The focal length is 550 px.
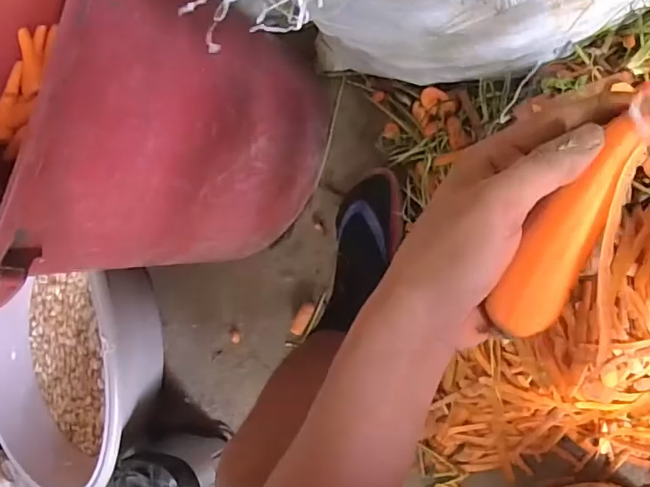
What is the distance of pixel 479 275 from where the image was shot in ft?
0.758

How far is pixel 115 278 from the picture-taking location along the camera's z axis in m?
0.862

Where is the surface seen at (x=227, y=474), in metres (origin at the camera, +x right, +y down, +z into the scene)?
(-0.076, 0.152, 0.357)

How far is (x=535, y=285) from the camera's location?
0.749 ft

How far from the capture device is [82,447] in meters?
1.012

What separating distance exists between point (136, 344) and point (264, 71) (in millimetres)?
474

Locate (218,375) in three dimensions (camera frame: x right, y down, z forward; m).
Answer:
(-0.194, 0.216, 0.937)

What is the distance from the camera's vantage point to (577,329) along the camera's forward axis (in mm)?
503

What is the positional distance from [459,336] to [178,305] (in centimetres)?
79.8

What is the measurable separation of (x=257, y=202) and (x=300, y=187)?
96 mm

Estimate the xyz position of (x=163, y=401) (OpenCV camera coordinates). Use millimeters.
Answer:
(-309, 265, 952)

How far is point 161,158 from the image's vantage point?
559 mm

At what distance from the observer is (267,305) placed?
90.4cm

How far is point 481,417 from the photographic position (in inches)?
27.01

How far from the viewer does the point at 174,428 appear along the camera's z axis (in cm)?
89.4

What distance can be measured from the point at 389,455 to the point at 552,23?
0.383m
